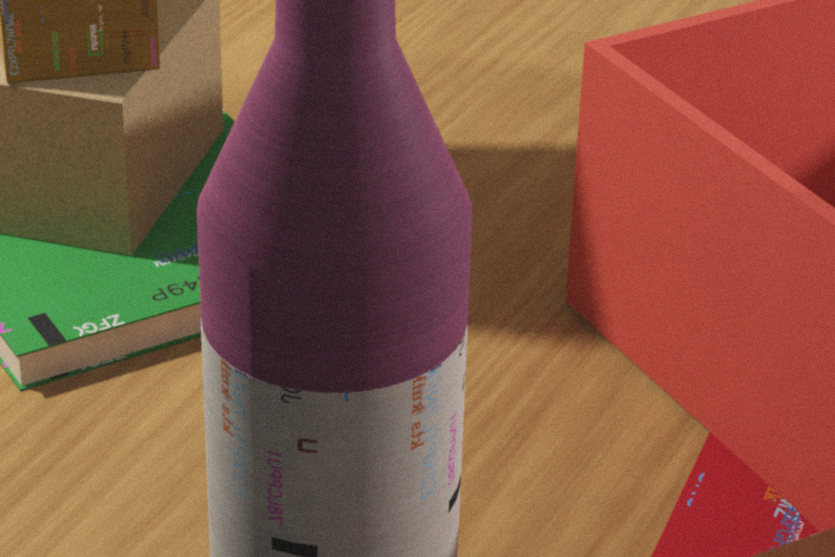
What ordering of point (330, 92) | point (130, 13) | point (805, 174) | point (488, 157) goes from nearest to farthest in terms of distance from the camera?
point (330, 92), point (130, 13), point (805, 174), point (488, 157)

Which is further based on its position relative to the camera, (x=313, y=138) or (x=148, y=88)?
(x=148, y=88)

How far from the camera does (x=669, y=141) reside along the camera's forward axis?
2.542 feet

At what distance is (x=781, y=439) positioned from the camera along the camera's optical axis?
0.76m

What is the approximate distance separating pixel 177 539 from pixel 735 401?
21.2cm

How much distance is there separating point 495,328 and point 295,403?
298 millimetres

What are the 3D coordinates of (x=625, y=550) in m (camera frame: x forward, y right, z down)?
(0.745, 0.074, 0.097)

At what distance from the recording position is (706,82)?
843mm

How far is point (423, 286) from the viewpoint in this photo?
1.831 ft

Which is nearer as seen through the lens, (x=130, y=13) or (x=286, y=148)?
(x=286, y=148)

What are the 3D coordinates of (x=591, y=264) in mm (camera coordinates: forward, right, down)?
(848, 70, -6)

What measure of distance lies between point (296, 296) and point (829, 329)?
241mm

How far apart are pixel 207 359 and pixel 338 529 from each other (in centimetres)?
6.1

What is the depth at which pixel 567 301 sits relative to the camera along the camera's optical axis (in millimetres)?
873

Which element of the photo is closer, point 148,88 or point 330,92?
point 330,92

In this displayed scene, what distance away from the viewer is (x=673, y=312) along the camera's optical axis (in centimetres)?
80.2

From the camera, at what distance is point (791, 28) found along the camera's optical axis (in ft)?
2.80

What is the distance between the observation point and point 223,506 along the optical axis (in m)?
0.61

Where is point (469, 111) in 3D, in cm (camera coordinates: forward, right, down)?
(101.6, 2.5, -8.1)

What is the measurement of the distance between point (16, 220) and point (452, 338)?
34.4 centimetres

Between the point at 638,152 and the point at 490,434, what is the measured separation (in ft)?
0.40

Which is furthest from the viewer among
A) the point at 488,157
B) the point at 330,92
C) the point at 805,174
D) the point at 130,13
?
the point at 488,157

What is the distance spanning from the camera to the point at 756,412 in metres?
0.77
